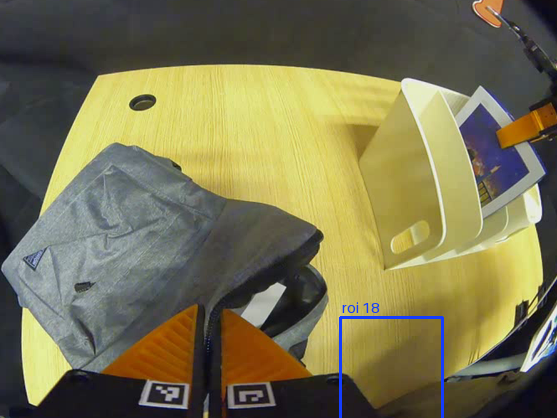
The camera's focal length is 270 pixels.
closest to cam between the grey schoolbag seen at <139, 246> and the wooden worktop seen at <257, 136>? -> The grey schoolbag
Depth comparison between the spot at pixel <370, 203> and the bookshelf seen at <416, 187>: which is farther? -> The spot at pixel <370, 203>
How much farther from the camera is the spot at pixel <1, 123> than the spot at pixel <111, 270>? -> About 119 millimetres
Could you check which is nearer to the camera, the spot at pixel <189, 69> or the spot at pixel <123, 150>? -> The spot at pixel <123, 150>
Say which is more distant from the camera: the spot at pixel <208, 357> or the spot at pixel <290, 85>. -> The spot at pixel <290, 85>
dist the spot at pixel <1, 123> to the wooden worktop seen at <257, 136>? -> About 714 millimetres
